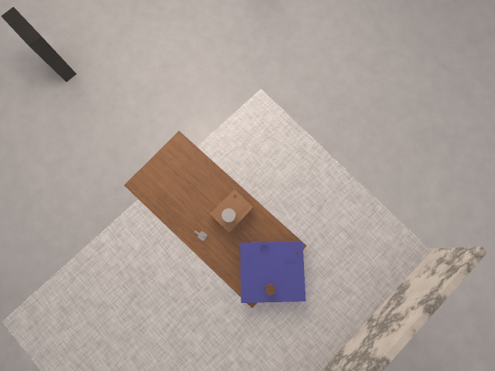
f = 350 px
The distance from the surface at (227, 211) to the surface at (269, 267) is 9.0 in.
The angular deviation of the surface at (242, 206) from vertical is 90°.
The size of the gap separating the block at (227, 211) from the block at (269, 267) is 1.9 in.
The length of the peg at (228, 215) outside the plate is 1.3 in.
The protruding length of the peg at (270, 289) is 0.7 in.
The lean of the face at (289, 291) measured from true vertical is 90°.
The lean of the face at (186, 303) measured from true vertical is 90°.
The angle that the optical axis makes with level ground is 79°.
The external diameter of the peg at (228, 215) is 1.8 in.
